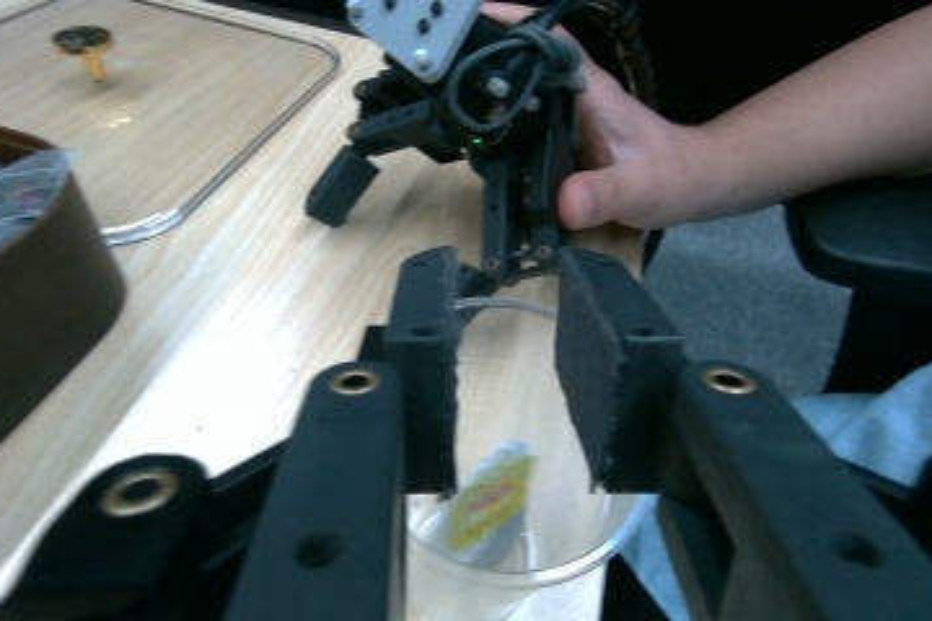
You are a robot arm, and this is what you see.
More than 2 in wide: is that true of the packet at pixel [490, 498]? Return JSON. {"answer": false}
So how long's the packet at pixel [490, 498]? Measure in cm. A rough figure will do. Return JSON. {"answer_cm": 5}
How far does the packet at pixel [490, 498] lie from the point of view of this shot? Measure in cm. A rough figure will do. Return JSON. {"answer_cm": 21}
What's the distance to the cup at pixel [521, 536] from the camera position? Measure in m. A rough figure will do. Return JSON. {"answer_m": 0.20}
